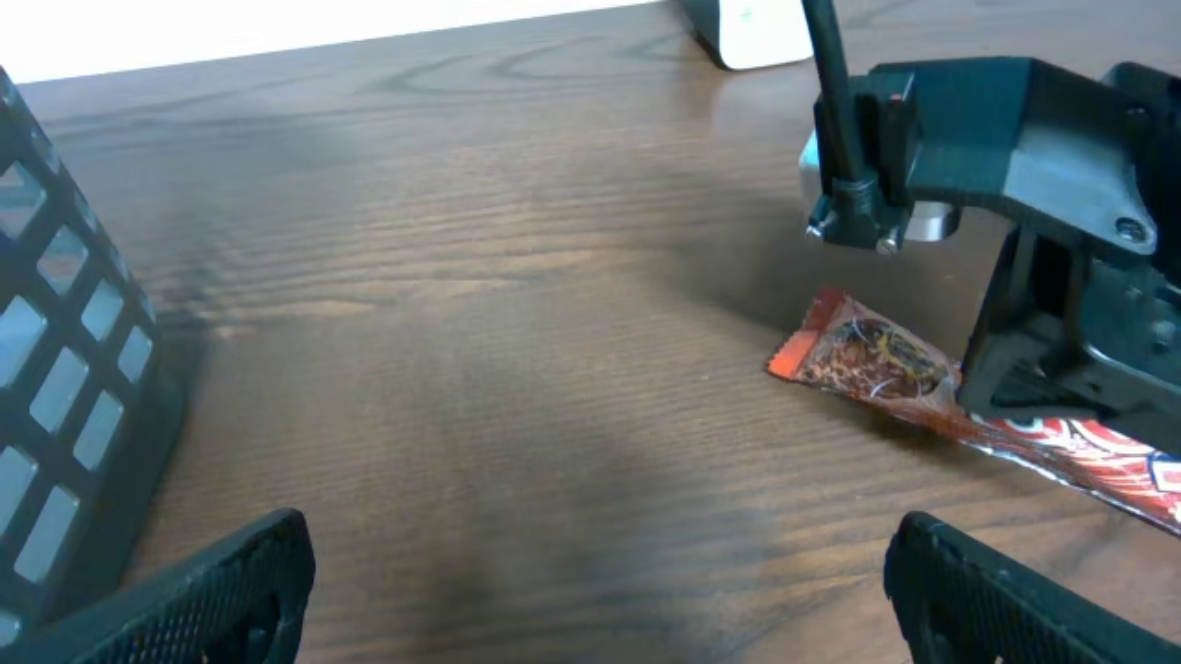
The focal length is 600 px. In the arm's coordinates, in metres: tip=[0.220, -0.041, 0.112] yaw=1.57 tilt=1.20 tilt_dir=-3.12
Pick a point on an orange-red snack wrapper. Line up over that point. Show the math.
Orange-red snack wrapper: pixel (851, 353)
Spot straight below the gripper: below the picture
Error right in the picture ≈ 0.107 m
Error up in the picture ≈ 0.127 m
Picture right, in the arm's axes = (cos(yaw), sin(yaw)) = (cos(1.57), sin(1.57)) = (0.001, 1.000)
Picture up, in the arm's axes = (-sin(yaw), cos(yaw)) = (-1.000, 0.001)
Move = error right × picture right + error up × picture up = 0.107 × (0.001, 1.000) + 0.127 × (-1.000, 0.001) = (-0.127, 0.107) m
New position = tip + move = (0.220, -0.041) + (-0.127, 0.107) = (0.093, 0.066) m
Length of the move = √((-0.127)² + 0.107²) = 0.166 m
Lined up before moving (within 0.02 m)? 0.166 ≥ 0.02, so no
